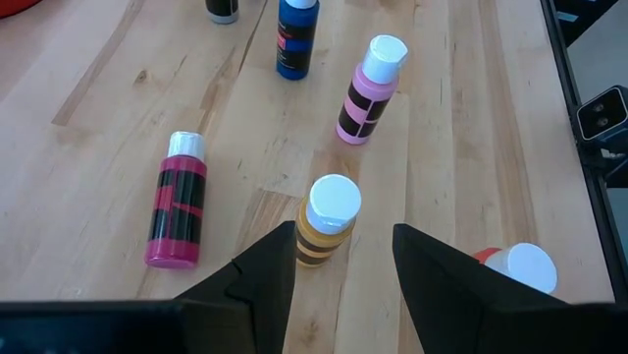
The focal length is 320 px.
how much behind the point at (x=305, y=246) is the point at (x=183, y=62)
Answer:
approx. 0.114 m
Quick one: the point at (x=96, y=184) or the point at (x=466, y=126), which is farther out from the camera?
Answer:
the point at (x=466, y=126)
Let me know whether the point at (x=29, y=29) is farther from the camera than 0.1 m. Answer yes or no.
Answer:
yes
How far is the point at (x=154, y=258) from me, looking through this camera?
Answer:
approx. 0.200 m
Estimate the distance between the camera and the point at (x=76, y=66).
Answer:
approx. 0.288 m
